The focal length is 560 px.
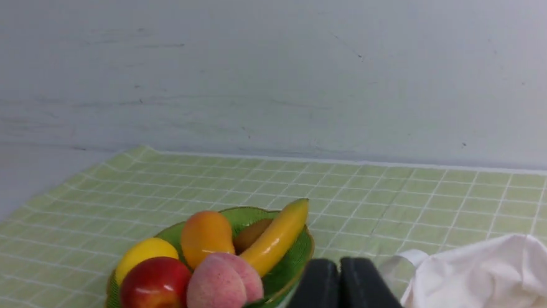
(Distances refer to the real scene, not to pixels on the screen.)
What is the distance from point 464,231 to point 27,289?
554 mm

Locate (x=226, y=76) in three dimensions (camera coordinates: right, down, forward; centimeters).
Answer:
(-8.1, -13.5, 99.4)

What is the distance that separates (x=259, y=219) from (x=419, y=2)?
0.370m

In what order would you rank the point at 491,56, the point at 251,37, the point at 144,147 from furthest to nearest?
the point at 144,147
the point at 251,37
the point at 491,56

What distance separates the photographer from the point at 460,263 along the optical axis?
54.5 centimetres

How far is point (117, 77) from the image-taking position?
1.111 m

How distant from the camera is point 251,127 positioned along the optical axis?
1029 mm

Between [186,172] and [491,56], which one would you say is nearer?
[491,56]

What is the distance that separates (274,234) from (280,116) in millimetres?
391

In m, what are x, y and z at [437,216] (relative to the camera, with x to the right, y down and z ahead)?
(0.226, 0.086, 0.764)

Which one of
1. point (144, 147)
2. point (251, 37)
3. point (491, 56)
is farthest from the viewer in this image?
point (144, 147)

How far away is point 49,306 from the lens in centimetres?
66.2

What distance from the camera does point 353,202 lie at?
839 millimetres

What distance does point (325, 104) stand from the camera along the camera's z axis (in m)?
0.935

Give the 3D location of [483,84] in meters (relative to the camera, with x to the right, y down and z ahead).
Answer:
(0.302, -0.100, 0.793)

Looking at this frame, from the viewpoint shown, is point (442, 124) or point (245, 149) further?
point (245, 149)

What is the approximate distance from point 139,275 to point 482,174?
1.781 ft

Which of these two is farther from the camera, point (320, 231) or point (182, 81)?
point (182, 81)

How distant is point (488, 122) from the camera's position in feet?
2.705

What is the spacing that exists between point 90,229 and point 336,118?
16.99 inches

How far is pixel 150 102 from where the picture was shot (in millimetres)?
1108

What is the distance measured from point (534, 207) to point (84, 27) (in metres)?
0.838

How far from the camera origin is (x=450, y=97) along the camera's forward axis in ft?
2.720
